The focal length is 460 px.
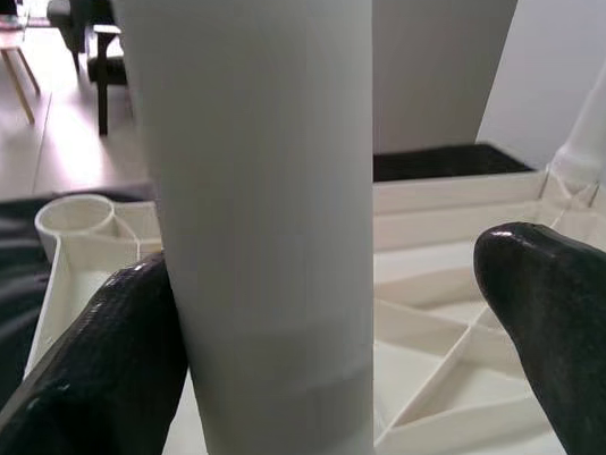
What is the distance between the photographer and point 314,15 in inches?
2.33

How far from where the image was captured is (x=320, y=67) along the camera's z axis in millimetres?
61

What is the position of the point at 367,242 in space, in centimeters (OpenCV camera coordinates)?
(1.1, 0.2, 8.0)

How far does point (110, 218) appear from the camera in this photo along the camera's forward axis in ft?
1.193

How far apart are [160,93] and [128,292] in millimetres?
32

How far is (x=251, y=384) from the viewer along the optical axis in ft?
0.252

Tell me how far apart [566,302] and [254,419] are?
2.13 inches

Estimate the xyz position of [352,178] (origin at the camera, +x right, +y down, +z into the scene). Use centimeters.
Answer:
(0.8, -0.8, 7.0)

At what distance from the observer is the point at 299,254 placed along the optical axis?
0.068m

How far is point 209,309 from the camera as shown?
0.236 feet

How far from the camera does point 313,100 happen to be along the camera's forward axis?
0.203ft

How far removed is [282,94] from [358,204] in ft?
0.074

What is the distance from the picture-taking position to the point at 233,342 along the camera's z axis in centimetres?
7.3

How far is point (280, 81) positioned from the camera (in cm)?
6.0

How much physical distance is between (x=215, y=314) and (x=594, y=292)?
5.6 centimetres

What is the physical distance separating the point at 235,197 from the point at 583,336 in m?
0.053

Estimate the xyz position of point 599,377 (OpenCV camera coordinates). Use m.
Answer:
(0.040, 0.020, 0.061)

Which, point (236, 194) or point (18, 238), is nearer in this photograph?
point (236, 194)

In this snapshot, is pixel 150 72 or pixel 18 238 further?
pixel 18 238

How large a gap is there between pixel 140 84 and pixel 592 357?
7.3cm

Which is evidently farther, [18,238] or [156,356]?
[18,238]
